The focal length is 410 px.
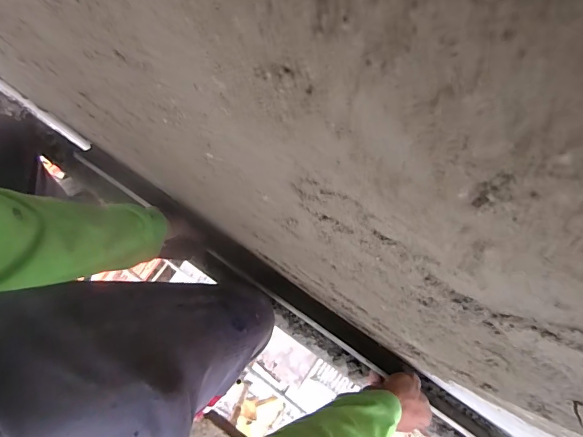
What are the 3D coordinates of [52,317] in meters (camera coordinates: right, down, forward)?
(-0.248, 0.102, 0.412)

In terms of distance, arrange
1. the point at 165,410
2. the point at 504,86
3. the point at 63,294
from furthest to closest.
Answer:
the point at 63,294
the point at 165,410
the point at 504,86

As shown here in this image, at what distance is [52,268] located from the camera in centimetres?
38.4

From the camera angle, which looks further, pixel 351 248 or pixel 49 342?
pixel 49 342

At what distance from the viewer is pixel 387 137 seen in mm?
66

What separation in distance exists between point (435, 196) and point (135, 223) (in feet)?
1.472

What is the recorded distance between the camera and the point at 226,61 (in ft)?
0.257

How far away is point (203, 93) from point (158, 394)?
0.369 metres

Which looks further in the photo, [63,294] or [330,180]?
[63,294]

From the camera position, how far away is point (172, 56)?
9.5 cm

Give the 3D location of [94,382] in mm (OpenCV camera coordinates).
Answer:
(-189, 157, 384)

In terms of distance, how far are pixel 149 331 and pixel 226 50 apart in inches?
16.34

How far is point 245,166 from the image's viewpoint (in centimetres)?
14.9

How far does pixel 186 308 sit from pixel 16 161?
0.319 meters

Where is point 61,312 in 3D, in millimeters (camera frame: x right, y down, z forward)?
(-242, 98, 419)

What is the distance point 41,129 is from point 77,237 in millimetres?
358

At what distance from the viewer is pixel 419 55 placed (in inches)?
1.76

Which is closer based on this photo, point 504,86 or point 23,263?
point 504,86

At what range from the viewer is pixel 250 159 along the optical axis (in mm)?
141

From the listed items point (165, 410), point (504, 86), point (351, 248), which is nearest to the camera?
point (504, 86)

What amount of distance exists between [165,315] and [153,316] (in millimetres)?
13

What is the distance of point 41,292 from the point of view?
17.00 inches

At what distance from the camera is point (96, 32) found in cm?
11.5
